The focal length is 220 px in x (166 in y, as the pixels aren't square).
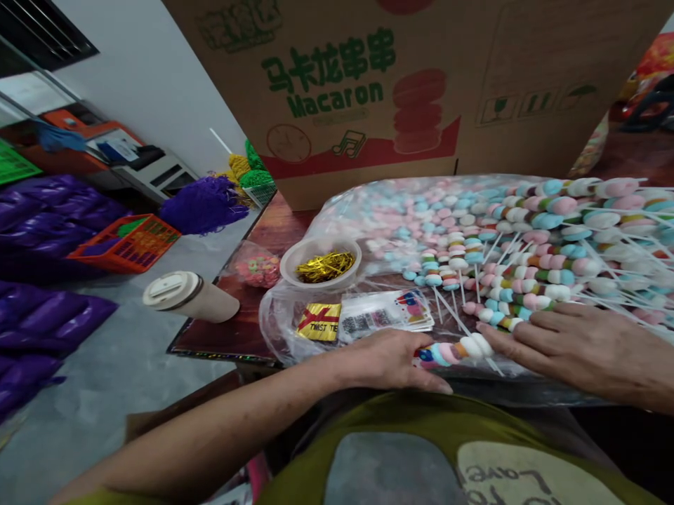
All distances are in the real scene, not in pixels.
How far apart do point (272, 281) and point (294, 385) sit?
30.8 centimetres

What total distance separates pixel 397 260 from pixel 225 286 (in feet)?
1.377

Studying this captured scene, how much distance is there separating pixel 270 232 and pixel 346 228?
25.3 cm

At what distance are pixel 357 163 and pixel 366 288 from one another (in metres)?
0.396

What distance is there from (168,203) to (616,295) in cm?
281.3

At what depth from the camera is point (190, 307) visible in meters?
0.374

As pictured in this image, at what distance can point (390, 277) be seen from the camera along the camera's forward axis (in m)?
0.432

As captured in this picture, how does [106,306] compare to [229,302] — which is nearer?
[229,302]

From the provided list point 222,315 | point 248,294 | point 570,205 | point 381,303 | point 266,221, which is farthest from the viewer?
point 266,221

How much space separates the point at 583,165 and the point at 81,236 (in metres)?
3.016

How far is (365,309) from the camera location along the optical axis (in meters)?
0.387

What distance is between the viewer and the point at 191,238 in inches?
81.55

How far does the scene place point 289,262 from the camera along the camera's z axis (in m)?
0.473

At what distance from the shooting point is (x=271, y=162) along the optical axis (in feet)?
1.865

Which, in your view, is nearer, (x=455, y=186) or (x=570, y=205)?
(x=570, y=205)

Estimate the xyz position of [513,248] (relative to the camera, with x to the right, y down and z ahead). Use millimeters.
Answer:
(271, -8, 323)

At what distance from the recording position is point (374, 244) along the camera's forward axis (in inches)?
19.45

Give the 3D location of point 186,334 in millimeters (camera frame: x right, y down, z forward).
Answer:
(-306, 221, 465)

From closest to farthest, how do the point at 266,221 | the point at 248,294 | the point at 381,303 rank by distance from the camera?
the point at 381,303
the point at 248,294
the point at 266,221

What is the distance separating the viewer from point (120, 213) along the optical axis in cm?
209.0

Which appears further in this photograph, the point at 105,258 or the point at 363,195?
the point at 105,258

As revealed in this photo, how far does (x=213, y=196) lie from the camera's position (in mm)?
1903

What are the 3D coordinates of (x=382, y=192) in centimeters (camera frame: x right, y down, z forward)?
(10.5, -17.8, 49.5)
